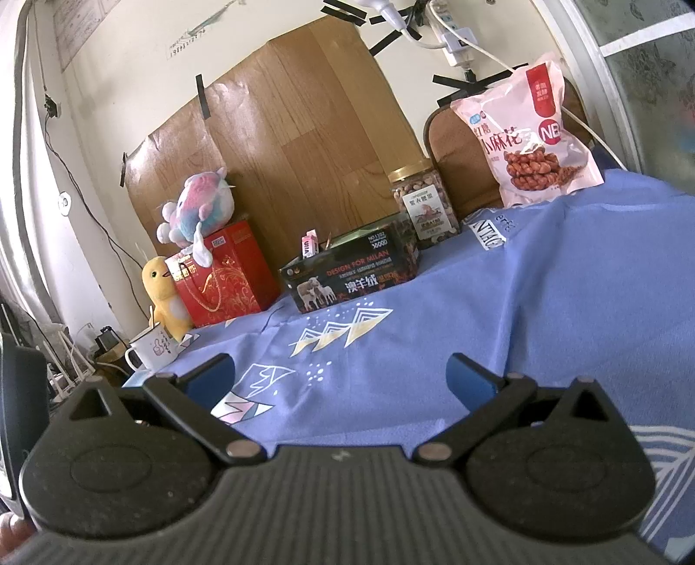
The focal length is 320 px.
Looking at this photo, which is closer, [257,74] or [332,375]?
[332,375]

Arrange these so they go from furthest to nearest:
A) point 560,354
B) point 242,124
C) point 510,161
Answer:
point 242,124
point 510,161
point 560,354

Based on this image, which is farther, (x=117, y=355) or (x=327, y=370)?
(x=117, y=355)

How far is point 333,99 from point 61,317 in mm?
1176

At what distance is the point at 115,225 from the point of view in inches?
32.90

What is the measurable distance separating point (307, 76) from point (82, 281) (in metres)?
0.863

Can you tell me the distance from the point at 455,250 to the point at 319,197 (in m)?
0.336

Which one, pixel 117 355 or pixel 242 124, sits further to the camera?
pixel 117 355

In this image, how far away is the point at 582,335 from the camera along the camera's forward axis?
7.47 inches

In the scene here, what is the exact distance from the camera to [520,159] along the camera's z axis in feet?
1.524

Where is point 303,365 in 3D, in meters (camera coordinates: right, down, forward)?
(-0.039, 0.099, 0.353)

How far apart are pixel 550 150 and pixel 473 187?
0.199m

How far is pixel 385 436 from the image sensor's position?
19.7 centimetres

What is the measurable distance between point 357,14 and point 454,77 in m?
0.248

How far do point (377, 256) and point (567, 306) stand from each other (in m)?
0.273

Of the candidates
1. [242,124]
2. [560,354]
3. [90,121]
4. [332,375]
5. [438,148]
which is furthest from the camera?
[90,121]

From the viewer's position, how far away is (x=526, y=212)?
445 mm

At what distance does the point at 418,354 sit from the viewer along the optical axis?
0.918 ft

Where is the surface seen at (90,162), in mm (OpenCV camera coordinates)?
(-810, -375, 776)

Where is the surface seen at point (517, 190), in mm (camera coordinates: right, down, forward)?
(330, -161, 514)

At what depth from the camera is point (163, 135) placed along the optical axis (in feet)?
2.300

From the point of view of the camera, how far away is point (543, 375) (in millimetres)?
182

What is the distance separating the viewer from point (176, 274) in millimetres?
695
